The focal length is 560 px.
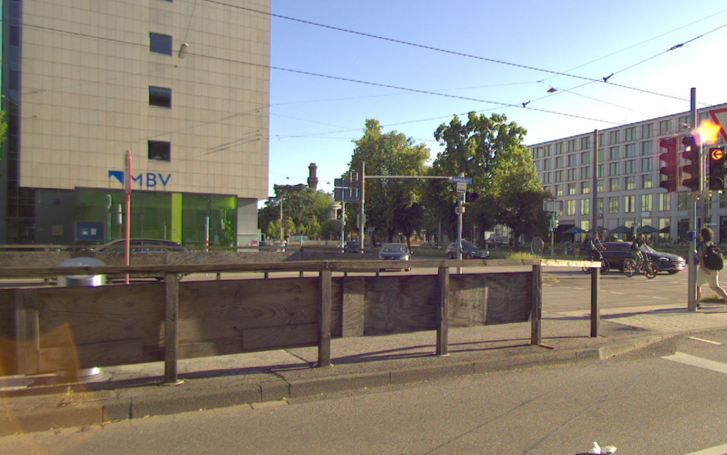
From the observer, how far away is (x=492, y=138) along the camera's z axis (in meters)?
65.9

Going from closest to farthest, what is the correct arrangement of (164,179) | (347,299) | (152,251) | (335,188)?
1. (347,299)
2. (152,251)
3. (335,188)
4. (164,179)

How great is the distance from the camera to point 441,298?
6.36 meters

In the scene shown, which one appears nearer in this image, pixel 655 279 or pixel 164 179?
pixel 655 279

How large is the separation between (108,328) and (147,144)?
130ft

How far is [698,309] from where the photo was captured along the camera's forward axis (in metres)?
10.1

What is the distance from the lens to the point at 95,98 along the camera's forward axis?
3655 centimetres

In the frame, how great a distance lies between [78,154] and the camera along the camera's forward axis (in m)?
36.2

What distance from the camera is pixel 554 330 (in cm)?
790

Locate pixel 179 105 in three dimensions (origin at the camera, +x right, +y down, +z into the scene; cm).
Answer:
(-1177, -758, 3839)

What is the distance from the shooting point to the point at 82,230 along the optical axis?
31973 millimetres

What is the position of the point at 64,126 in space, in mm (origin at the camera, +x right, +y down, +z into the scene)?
(-17511, -5698, 35997)

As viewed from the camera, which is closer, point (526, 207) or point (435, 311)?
point (435, 311)

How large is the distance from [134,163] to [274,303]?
34634 mm

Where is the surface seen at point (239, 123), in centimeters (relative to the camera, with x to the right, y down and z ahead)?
(-828, -679, 3982)

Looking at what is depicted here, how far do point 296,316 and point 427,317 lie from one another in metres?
1.56

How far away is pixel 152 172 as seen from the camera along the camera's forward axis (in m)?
34.0

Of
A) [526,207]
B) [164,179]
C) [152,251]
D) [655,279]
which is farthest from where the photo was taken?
[526,207]

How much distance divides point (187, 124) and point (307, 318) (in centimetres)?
3524

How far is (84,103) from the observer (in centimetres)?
3642

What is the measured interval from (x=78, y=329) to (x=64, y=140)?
34944 mm

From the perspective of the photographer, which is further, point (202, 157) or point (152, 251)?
point (202, 157)

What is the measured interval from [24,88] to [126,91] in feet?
17.1
